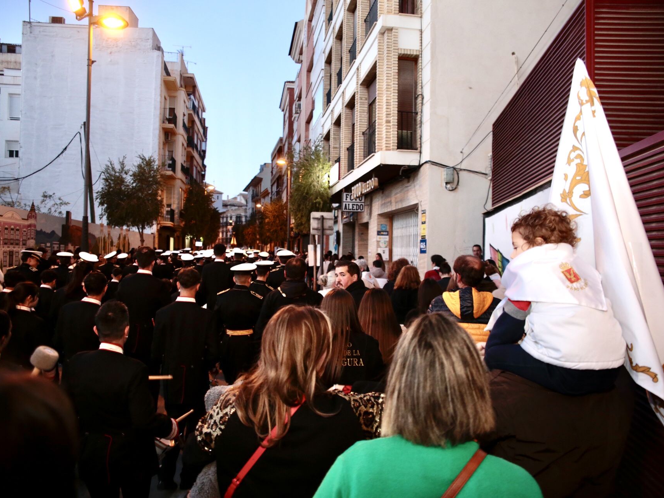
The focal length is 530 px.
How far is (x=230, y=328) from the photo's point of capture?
22.1ft

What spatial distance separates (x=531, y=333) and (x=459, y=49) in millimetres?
12725

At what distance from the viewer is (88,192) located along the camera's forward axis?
56.7 ft

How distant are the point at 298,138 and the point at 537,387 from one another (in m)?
41.2

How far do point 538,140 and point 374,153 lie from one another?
786 centimetres

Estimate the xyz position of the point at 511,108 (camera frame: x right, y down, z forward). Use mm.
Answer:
(3673, -2873, 10782)

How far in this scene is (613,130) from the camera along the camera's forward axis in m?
5.77

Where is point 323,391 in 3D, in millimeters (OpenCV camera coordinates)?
(-38, 638, 2378)

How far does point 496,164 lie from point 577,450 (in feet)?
34.5

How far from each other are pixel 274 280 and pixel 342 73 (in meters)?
13.4

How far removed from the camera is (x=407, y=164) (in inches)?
575

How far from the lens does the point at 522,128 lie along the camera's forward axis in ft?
32.0

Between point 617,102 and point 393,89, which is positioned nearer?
point 617,102

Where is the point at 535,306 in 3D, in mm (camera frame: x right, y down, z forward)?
(981, 278, 2530)

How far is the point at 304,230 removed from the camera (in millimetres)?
25433

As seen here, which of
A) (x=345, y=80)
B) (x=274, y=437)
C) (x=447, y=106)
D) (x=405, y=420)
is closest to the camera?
(x=405, y=420)

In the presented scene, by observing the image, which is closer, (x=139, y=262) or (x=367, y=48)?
(x=139, y=262)

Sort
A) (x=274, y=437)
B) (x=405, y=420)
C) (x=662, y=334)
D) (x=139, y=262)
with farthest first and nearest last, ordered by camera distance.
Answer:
(x=139, y=262), (x=662, y=334), (x=274, y=437), (x=405, y=420)

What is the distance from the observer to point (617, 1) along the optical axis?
598 cm

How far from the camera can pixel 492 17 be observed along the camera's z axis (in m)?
13.7

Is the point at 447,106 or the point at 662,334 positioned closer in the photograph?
the point at 662,334

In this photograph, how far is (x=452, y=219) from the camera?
13558 mm

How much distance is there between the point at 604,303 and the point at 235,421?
70.6 inches
